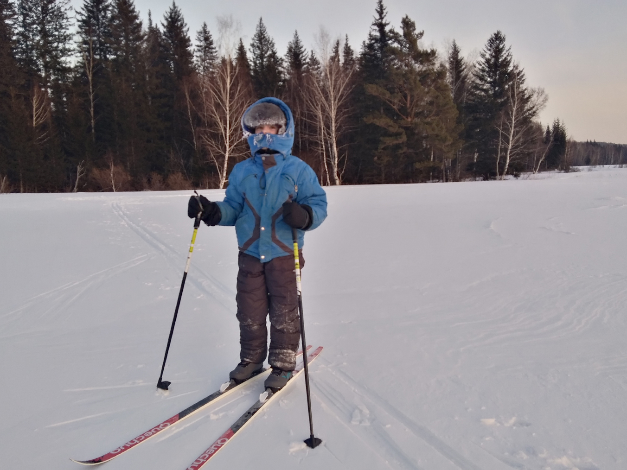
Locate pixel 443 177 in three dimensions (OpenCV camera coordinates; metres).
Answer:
(8.83, -3.93, 29.09)

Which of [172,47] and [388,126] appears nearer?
[388,126]

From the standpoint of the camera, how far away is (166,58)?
1266 inches

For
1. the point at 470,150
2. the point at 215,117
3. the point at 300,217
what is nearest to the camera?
the point at 300,217

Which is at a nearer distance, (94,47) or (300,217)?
(300,217)

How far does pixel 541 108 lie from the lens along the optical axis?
29023mm

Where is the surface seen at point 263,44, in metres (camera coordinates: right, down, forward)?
(-4.15, -15.83, 34.86)

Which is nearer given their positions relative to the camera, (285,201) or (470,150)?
(285,201)

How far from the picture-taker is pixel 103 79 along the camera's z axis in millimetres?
28609

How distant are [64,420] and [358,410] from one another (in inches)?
67.0

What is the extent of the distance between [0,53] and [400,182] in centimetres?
2646

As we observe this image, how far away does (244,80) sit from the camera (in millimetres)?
29319

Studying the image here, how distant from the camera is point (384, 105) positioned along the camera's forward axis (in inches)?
1108

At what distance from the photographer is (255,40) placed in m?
35.0

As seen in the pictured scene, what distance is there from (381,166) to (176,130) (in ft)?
49.1

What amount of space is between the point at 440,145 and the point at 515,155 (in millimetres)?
7183

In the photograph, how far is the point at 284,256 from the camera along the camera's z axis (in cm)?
265

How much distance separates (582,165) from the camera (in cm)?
6232

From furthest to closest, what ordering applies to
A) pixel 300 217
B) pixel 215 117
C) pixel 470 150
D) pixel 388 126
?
pixel 470 150 → pixel 388 126 → pixel 215 117 → pixel 300 217

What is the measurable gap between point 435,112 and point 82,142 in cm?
2269

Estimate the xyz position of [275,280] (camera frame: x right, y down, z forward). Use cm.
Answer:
(-24, 28, 265)

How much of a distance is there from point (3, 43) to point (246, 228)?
31.2 m

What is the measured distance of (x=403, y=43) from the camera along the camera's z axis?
25753mm
